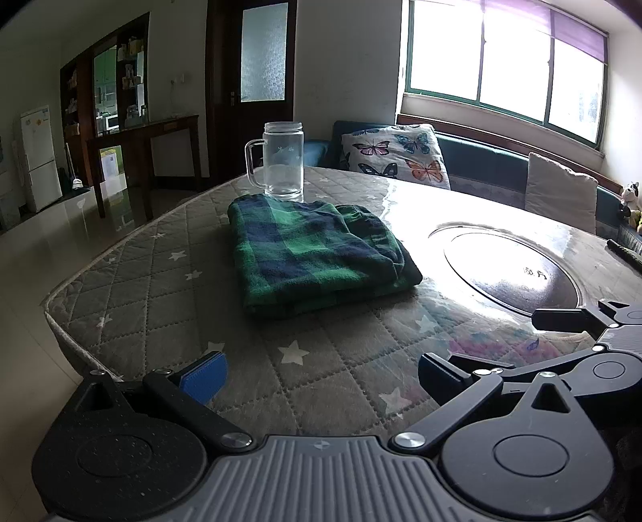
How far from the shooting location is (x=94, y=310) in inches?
10.46

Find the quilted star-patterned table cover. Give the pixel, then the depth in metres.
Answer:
[168, 289], 0.307 metres

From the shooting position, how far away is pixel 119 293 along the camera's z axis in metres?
0.295

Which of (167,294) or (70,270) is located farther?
(70,270)

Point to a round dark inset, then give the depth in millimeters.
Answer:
[510,272], 382 millimeters

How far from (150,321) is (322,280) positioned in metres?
0.180

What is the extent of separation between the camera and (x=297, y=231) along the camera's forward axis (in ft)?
1.179

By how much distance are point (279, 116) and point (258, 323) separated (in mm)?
2518

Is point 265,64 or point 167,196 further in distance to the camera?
point 167,196

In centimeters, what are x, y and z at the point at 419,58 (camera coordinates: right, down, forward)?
(87.9, -207.4, 209.4)

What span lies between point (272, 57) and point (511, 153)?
7.222 ft

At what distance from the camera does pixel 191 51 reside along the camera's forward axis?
193.9cm

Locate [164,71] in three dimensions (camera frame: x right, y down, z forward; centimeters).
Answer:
(-160.4, -209.9, 209.3)

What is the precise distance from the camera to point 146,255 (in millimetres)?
367

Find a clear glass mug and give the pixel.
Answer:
(281, 165)

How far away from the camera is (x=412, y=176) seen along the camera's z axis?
5.250ft

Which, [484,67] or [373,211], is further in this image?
[484,67]

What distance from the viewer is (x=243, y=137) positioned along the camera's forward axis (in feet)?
8.218

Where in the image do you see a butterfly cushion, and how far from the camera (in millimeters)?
[395,155], 1631 millimeters

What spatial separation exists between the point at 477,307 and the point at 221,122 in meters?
2.852

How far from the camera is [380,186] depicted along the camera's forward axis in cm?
65.7
